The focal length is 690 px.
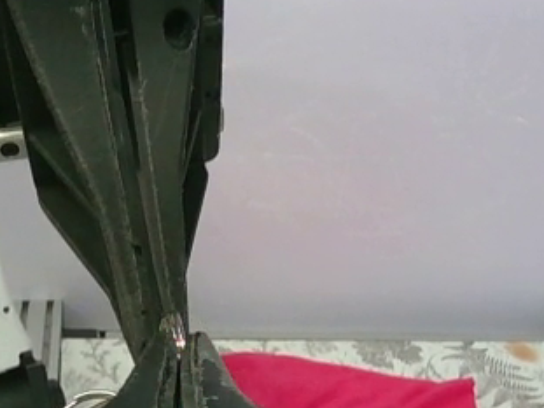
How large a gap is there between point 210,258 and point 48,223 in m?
0.203

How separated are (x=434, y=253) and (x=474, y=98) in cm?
20.5

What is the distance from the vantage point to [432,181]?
0.871m

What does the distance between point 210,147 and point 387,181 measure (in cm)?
65.0

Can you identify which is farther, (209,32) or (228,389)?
(209,32)

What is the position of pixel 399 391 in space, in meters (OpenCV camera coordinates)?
(0.139, 0.206, 0.759)

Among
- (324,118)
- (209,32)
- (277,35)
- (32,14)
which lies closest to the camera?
(32,14)

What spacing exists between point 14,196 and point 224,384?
28.15 inches

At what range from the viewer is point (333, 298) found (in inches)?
36.08

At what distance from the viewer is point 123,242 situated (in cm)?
16.1

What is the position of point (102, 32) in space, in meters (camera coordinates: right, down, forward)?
(-0.040, -0.040, 0.161)

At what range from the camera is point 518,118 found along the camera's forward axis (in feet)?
2.819

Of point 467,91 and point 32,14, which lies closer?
point 32,14

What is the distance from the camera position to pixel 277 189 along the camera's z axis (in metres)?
0.828

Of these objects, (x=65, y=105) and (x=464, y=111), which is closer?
(x=65, y=105)

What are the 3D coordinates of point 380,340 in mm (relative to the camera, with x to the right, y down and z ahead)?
(135, 173, 875)

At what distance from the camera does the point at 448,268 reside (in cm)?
93.8

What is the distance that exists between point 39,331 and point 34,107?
63.9 cm

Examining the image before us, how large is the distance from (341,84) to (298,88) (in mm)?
50

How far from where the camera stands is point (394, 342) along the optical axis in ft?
2.870

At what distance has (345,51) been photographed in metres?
0.773

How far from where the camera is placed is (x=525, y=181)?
35.53 inches

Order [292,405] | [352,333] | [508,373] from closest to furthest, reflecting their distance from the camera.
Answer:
1. [292,405]
2. [508,373]
3. [352,333]
